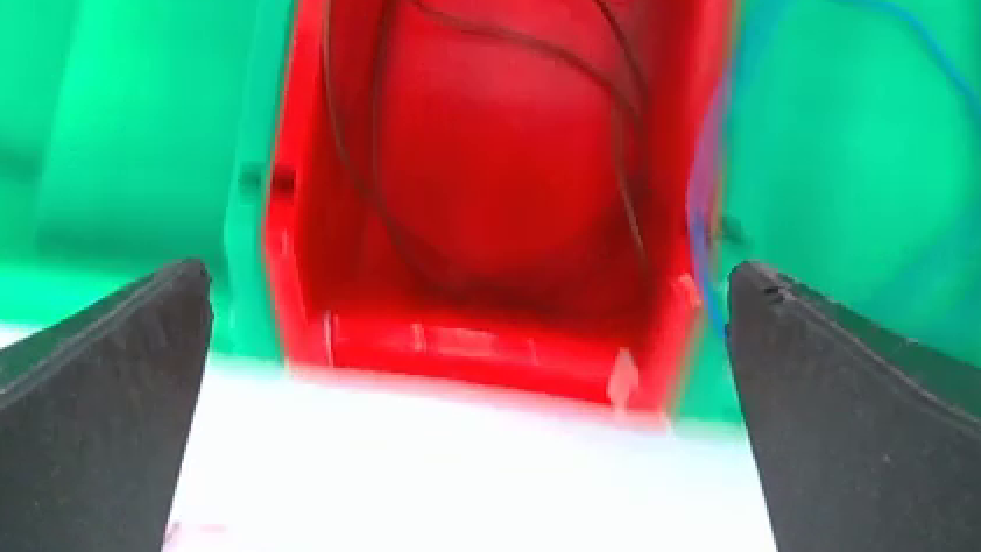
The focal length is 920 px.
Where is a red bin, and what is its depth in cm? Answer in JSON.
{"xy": [474, 217], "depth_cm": 32.2}
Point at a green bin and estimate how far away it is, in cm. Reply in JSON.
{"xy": [75, 133], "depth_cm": 34.0}
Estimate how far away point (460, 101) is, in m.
0.329
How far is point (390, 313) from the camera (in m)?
0.290
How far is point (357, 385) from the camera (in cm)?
32.3
